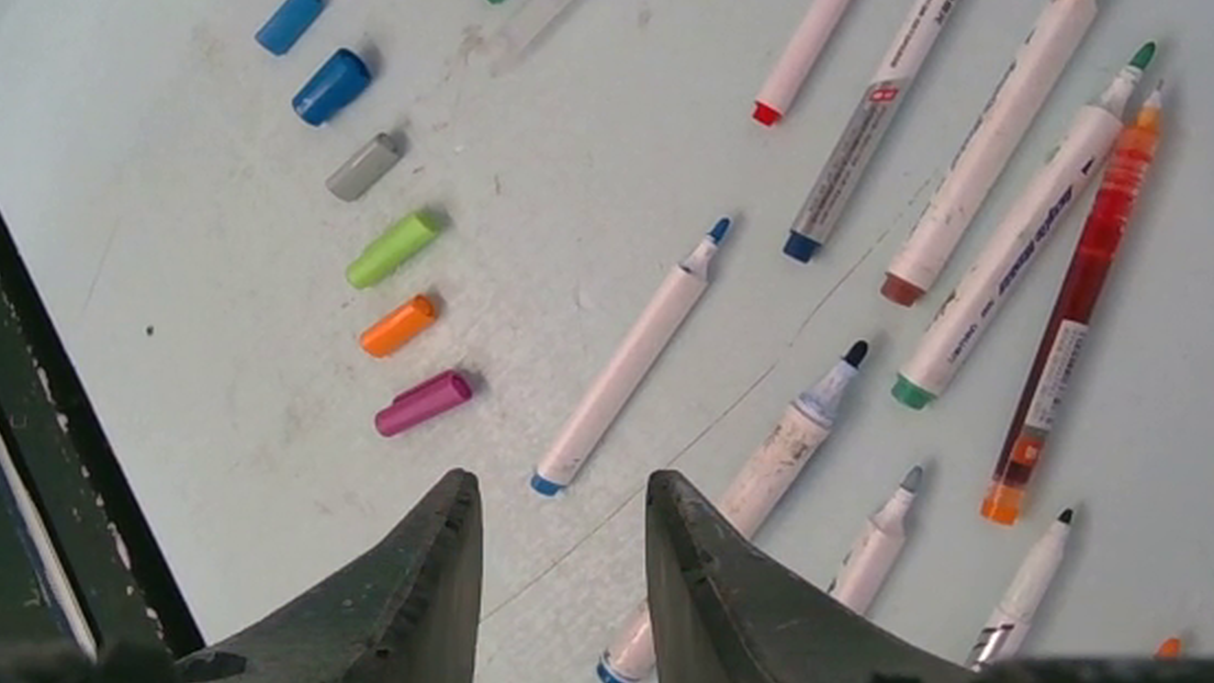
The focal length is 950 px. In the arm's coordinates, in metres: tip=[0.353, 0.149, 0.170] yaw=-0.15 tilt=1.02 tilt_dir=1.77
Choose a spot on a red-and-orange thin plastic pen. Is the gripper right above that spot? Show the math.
Red-and-orange thin plastic pen: pixel (1065, 332)
Where the gripper would land: (814, 452)
Gap right in the image ≈ 0.068 m
Gap up in the image ≈ 0.033 m
Image right, in the arm's axes = (cos(yaw), sin(yaw)) = (cos(-0.15), sin(-0.15)) = (0.989, -0.149)
Image up, in the arm's axes = (-sin(yaw), cos(yaw)) = (0.149, 0.989)
Move = gap right · image right + gap up · image up = 0.068 · (0.989, -0.149) + 0.033 · (0.149, 0.989) = (0.072, 0.023) m
Target = tip + move = (0.353, 0.149) + (0.072, 0.023) = (0.425, 0.172) m
Length of the move = √(0.072² + 0.023²) = 0.076 m
Lined up (within 0.02 m)? 0.076 ≥ 0.02, so no
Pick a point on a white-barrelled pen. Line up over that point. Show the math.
White-barrelled pen: pixel (677, 293)
Where the gripper would land: (814, 452)
Gap right in the image ≈ -0.043 m
Gap up in the image ≈ 0.051 m
Image right, in the arm's axes = (cos(yaw), sin(yaw)) = (cos(-0.15), sin(-0.15)) = (0.989, -0.149)
Image up, in the arm's axes = (-sin(yaw), cos(yaw)) = (0.149, 0.989)
Move = gap right · image right + gap up · image up = -0.043 · (0.989, -0.149) + 0.051 · (0.149, 0.989) = (-0.035, 0.057) m
Target = tip + move = (0.353, 0.149) + (-0.035, 0.057) = (0.318, 0.206) m
Length of the move = √((-0.035)² + 0.057²) = 0.067 m
Lined up before the move (within 0.02 m)? 0.067 ≥ 0.02, so no
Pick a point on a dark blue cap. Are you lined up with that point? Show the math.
Dark blue cap: pixel (341, 77)
Where the gripper would land: (814, 452)
Gap right in the image ≈ -0.179 m
Gap up in the image ≈ 0.145 m
Image right, in the arm's axes = (cos(yaw), sin(yaw)) = (cos(-0.15), sin(-0.15)) = (0.989, -0.149)
Image up, in the arm's axes = (-sin(yaw), cos(yaw)) = (0.149, 0.989)
Move = gap right · image right + gap up · image up = -0.179 · (0.989, -0.149) + 0.145 · (0.149, 0.989) = (-0.155, 0.170) m
Target = tip + move = (0.353, 0.149) + (-0.155, 0.170) = (0.198, 0.319) m
Length of the move = √((-0.155)² + 0.170²) = 0.230 m
Lined up (within 0.02 m)? 0.230 ≥ 0.02, so no
